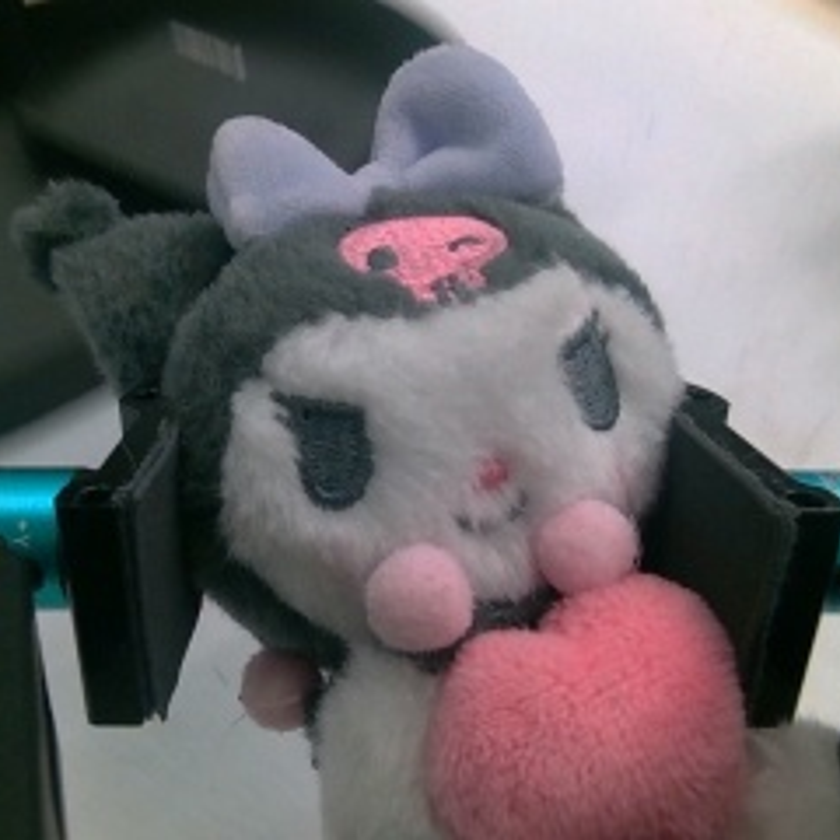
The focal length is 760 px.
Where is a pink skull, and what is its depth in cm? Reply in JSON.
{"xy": [421, 253], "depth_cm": 9.0}
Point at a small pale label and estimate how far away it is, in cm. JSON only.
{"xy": [204, 47], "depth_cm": 32.6}
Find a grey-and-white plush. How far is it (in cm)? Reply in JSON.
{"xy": [428, 456], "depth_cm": 8.1}
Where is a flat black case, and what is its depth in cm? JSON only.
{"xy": [183, 106], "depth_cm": 30.4}
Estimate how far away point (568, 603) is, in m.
0.08
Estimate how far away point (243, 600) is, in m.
0.09
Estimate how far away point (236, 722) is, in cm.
17.3
